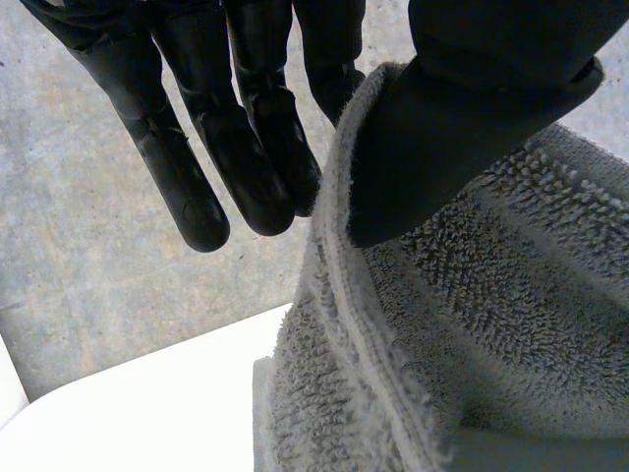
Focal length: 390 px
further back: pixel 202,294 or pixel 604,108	pixel 604,108
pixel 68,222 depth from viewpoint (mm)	571
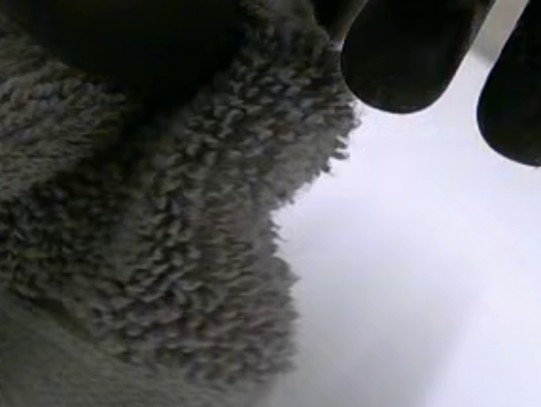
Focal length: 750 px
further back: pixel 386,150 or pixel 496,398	pixel 386,150
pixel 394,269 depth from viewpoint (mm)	372
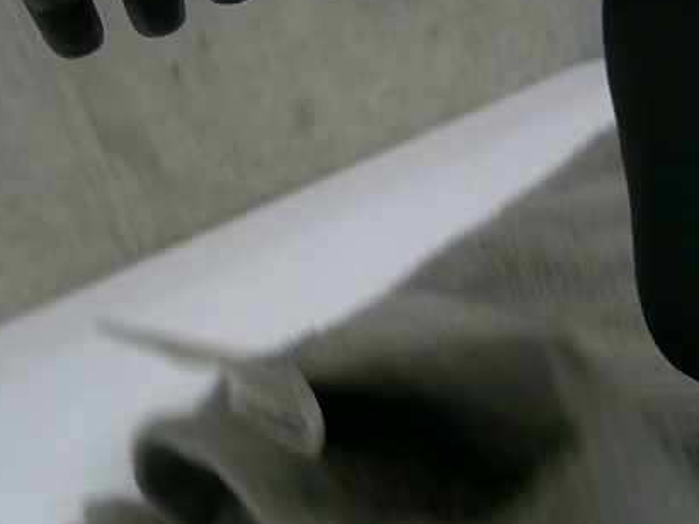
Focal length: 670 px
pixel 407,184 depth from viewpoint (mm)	624
